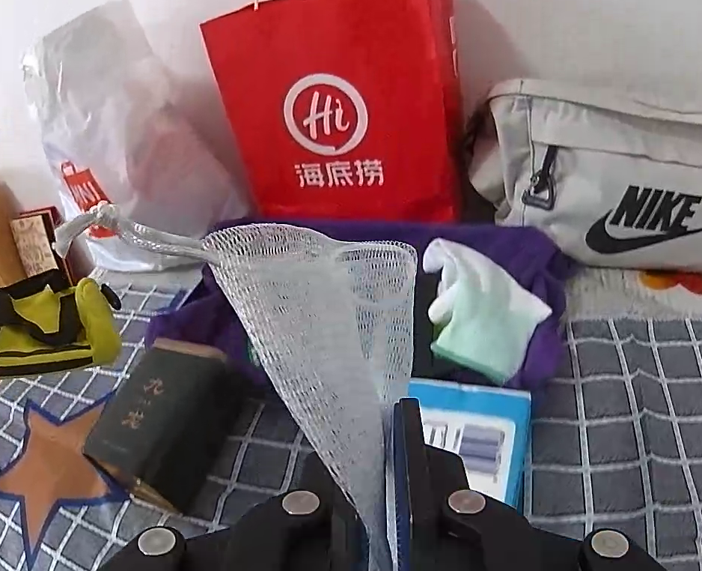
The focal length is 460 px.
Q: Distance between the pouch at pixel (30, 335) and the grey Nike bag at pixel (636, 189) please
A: 46.7 cm.
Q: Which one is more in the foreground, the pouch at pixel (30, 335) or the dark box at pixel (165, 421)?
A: The pouch.
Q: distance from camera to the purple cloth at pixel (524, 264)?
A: 40.0 cm.
